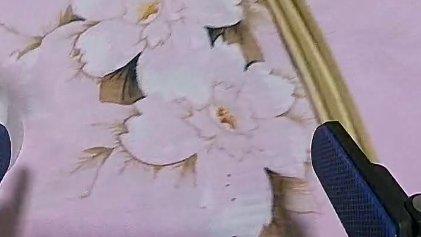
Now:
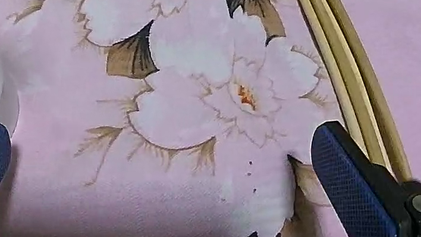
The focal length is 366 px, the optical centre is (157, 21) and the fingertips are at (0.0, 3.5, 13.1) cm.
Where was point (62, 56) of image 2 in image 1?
[60, 86]
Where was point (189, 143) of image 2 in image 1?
[173, 160]
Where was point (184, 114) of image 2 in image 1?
[169, 133]
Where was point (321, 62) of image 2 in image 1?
[299, 83]
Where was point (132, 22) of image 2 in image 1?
[122, 54]
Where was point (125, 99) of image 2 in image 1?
[116, 122]
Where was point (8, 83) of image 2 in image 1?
[12, 111]
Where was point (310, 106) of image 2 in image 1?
[287, 124]
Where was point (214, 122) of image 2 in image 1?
[196, 141]
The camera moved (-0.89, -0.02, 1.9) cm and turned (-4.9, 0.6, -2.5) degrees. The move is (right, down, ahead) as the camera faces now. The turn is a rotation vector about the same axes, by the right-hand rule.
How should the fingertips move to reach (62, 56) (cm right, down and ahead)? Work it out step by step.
Same point in image 1: (60, 86)
Lens distortion: small
Without the rotation = (60, 86) rotated by (4.9, -0.6, 2.5) degrees = (55, 50)
Shift in x = 55 - 62 = -7 px, too small to triangulate
Estimated depth ~ 15.0 cm
Right of the camera = (x - centre x) * depth / focal length = (62 - 157) * 15.0 / 366 = -3.9 cm
Down from the camera = (y - centre y) * depth / focal length = (56 - 21) * 15.0 / 366 = 1.4 cm
Offset = (right, down, depth) - fingertips = (-3.9, 1.4, 15.0) - (0.0, 3.5, 13.1) = (-3.9, -2.1, 1.9) cm
Is that point where the fingertips would close? no
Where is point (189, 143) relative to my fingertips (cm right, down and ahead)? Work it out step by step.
Same point in image 1: (173, 160)
Lens distortion: small
Without the rotation = (173, 160) rotated by (4.9, -0.6, 2.5) degrees = (164, 126)
Shift in x = 164 - 189 = -25 px
Pixels from centre = 164 - 157 = 7 px
Depth = (focal length * move right - pixels from centre * move ahead) / shift = (366 * (-0.89) - 7 * 1.9) / (-25) = (-325.74 - 13.3) / (-25) = -339.04 / (-25) = 13.6 cm
Right of the camera ~ 1.2 cm
Down from the camera ~ 4.7 cm
Offset = (right, down, depth) - fingertips = (1.2, 4.7, 13.6) - (0.0, 3.5, 13.1) = (1.2, 1.2, 0.5) cm
Is that point where the fingertips would close? maybe
